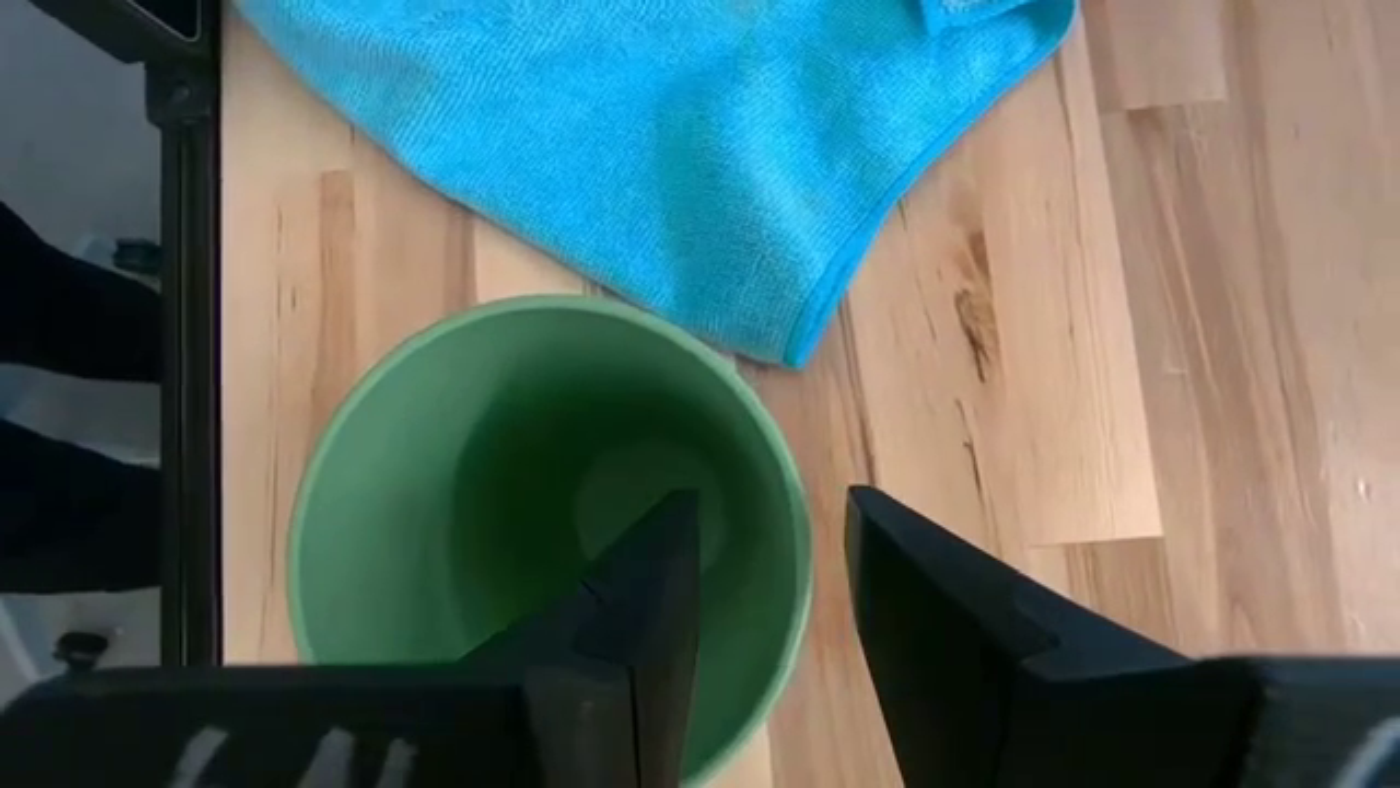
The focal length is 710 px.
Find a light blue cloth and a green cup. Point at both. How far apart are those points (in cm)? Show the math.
Light blue cloth: at (692, 138), depth ~ 23.7 cm
Green cup: at (552, 408), depth ~ 17.0 cm
Offset in the image plane ~ 9.4 cm
Depth offset = 23.7 - 17.0 = 6.7 cm
Total distance = sqrt(offset in the image plane**2 + depth offset**2) = sqrt(9.4**2 + 6.7**2) = 11.5 cm
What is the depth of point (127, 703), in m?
0.03
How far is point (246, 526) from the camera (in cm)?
24.3
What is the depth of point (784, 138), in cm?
23.8
